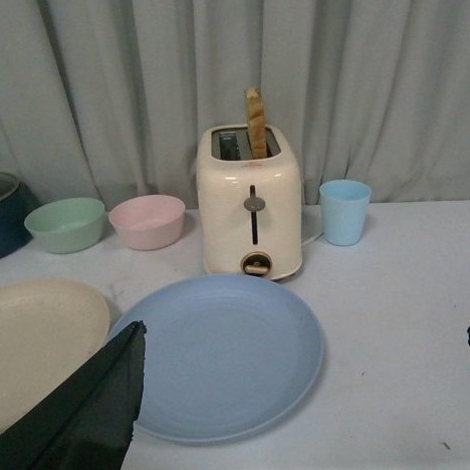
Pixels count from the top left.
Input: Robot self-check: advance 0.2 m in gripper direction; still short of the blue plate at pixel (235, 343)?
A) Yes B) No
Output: A)
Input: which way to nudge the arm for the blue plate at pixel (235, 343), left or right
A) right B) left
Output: B)
